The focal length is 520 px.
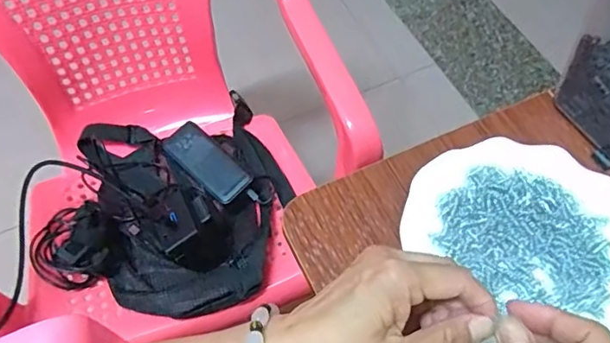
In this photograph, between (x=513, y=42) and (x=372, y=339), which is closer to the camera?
(x=372, y=339)

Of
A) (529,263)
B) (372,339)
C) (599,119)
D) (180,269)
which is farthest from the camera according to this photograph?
(180,269)

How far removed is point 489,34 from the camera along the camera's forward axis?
1.219 m

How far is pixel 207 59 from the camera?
2.312 ft

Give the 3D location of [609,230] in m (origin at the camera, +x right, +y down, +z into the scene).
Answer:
(0.236, 0.046, 0.403)

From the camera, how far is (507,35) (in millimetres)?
1224

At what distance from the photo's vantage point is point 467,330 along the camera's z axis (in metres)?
0.292

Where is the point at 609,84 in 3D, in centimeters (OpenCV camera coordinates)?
(24.6, -7.1, 42.1)

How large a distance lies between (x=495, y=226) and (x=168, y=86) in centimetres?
48.6

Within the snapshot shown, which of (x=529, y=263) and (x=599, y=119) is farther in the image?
(x=599, y=119)

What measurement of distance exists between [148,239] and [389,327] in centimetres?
41.5

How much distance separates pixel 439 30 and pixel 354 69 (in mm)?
228

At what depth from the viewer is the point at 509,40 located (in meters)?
1.221

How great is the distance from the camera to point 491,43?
1.208 metres

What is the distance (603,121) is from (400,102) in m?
0.749

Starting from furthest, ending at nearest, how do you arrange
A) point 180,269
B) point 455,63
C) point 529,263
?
point 455,63
point 180,269
point 529,263

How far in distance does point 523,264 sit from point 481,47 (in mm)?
917

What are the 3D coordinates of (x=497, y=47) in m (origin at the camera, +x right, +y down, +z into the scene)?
(0.446, -0.289, 1.207)

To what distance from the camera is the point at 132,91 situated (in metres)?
0.709

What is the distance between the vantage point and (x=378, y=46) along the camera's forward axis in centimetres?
121.7

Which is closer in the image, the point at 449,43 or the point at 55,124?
the point at 55,124

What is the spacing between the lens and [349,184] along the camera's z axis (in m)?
0.437

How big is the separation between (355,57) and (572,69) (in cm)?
79.9
